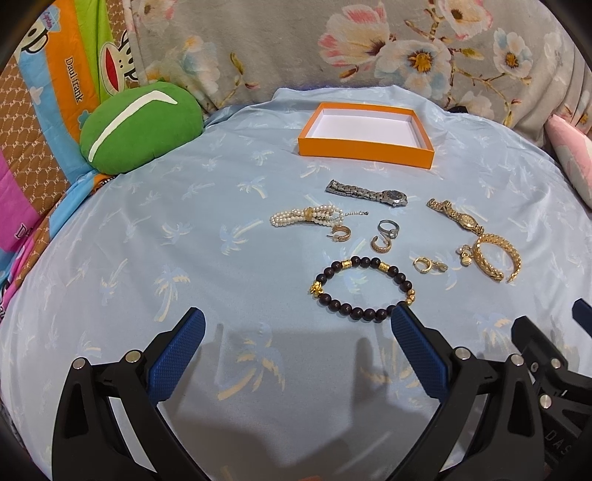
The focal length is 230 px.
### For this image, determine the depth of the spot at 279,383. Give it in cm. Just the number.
11.3

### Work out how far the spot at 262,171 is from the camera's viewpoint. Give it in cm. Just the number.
30.6

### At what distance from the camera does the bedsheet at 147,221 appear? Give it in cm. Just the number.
24.7

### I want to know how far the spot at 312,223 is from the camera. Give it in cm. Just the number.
21.4

